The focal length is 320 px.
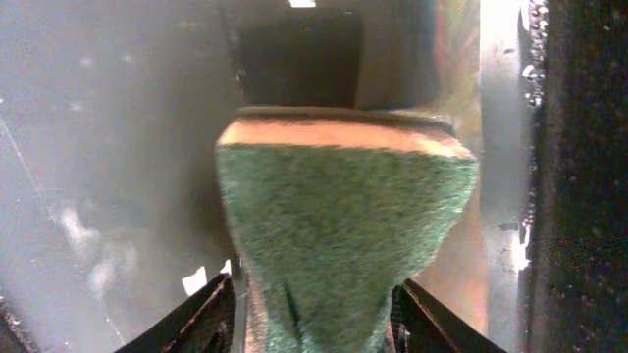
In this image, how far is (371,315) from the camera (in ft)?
0.268

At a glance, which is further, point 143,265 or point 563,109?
point 143,265

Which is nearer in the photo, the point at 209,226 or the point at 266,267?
the point at 266,267

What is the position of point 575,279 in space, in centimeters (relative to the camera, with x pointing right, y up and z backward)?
(7.4, -2.9, -8.8)

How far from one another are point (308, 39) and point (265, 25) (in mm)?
11

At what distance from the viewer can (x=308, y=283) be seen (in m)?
0.077

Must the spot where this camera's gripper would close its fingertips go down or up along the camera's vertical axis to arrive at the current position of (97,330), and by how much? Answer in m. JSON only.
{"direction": "down", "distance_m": 0.019}

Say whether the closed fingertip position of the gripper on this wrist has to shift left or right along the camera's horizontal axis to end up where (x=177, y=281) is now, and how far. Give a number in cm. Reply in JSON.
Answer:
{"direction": "left", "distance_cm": 4.4}

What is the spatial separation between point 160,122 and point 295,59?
0.133 feet

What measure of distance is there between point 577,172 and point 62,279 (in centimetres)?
15.4

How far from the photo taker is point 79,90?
83mm

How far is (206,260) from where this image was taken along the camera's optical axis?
0.334 feet

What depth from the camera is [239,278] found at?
10.5 cm

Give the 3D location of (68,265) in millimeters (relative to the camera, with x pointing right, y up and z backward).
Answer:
(-77, -29, -100)

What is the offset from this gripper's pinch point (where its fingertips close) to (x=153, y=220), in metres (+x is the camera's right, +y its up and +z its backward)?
(-0.048, 0.021, -0.002)

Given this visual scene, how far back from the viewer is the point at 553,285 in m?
0.097

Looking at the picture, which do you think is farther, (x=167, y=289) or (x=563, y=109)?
(x=167, y=289)

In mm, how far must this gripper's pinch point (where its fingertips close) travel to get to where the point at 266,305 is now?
18

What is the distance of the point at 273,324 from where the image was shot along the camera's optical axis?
8.4 centimetres

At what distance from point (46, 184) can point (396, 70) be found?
10.4 centimetres

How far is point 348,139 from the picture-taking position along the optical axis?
0.070 m

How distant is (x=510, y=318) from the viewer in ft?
0.369

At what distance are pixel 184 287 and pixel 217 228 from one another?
0.084 ft

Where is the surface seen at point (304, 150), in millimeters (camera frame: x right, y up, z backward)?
(-1, 5, -67)

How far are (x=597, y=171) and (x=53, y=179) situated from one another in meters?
0.143
